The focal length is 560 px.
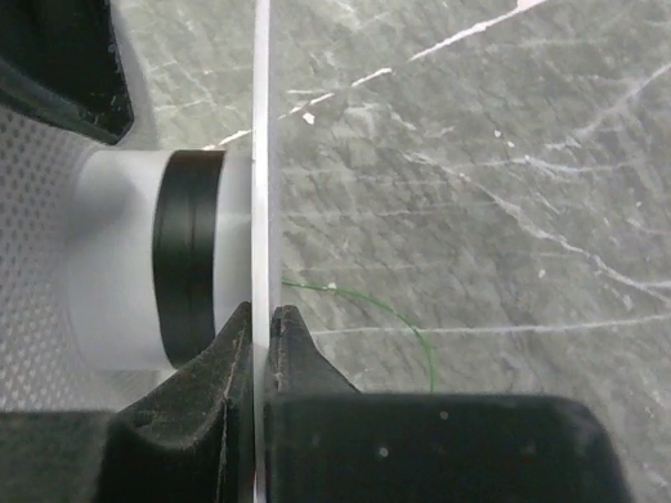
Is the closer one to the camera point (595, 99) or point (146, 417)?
point (146, 417)

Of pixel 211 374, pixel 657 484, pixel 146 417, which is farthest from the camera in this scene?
pixel 657 484

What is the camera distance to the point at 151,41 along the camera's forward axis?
0.371 m

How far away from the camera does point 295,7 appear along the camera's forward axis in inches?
14.74

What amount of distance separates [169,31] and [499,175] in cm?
24.1

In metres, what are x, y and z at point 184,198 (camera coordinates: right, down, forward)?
(-0.047, -0.016, 0.170)

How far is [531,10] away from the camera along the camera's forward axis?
37.6cm

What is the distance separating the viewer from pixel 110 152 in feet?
0.579

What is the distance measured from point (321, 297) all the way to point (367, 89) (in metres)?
0.140

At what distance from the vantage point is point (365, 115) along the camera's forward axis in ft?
1.208

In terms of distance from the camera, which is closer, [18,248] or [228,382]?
[228,382]

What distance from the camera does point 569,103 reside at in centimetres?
37.0

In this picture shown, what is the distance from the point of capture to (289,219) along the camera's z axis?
0.362m

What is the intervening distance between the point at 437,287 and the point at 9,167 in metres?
0.275

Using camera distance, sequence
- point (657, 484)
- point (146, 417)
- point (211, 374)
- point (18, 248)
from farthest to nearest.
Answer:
1. point (657, 484)
2. point (18, 248)
3. point (211, 374)
4. point (146, 417)

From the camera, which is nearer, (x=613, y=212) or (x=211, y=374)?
(x=211, y=374)

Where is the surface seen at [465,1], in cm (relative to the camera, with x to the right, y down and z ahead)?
(8.6, -16.6, 37.6)

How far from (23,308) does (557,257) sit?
1.031ft

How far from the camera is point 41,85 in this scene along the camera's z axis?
105 mm

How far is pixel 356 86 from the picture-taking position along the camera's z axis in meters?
0.370

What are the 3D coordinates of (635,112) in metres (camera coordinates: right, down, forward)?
(0.191, -0.089, 0.371)

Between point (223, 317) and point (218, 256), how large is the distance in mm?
19

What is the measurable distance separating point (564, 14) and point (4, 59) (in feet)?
1.215
